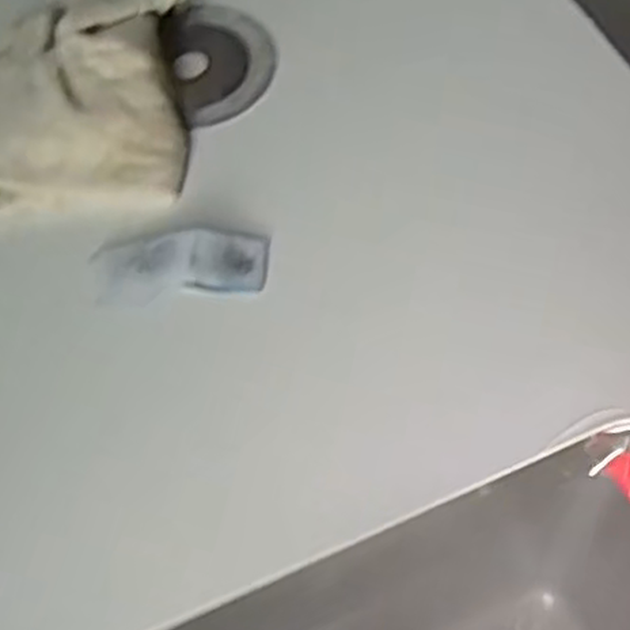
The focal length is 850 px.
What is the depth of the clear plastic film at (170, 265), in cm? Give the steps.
Edges: (95, 271), (269, 256)
Actual size ≈ 8.5 cm
Apparent size = √((269 - 95)² + (271 - 256)²) = 175 px
Distance = focal length × actual size / apparent size = 850 × 8.5 / 175 = 41.3 cm
